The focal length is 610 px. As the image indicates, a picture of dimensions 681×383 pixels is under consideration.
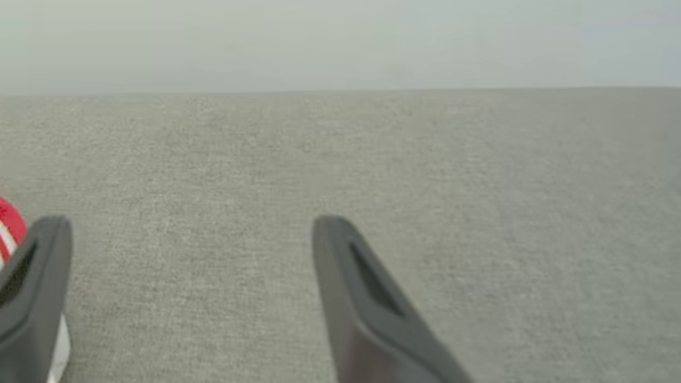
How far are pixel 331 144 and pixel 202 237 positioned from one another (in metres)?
0.11

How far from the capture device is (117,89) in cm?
60.1

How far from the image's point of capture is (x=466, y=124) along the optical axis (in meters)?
0.39

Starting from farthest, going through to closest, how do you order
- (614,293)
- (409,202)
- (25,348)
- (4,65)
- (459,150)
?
(4,65), (459,150), (409,202), (614,293), (25,348)

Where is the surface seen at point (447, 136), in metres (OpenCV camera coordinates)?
(0.059, -0.032, 0.376)

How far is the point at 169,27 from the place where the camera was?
57.0 centimetres

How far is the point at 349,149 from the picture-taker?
35.5 centimetres

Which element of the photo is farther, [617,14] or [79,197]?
[617,14]

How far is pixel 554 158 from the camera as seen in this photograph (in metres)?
0.36

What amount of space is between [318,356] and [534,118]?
0.24 metres

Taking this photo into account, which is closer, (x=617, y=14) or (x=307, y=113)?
(x=307, y=113)

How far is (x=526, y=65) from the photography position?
0.62 metres

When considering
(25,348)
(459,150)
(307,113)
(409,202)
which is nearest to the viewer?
(25,348)

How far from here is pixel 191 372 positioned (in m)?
0.22

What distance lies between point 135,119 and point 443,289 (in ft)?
0.75

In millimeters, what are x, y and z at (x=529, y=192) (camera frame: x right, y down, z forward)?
(90, 0, 328)

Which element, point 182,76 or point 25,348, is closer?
point 25,348

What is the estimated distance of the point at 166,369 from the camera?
216 mm

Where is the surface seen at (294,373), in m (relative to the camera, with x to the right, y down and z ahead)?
(-0.017, 0.066, 0.222)

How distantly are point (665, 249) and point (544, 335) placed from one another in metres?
0.09

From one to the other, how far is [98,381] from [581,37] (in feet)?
1.78

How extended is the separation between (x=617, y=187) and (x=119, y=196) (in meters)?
0.25

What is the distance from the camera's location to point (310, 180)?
0.32 metres
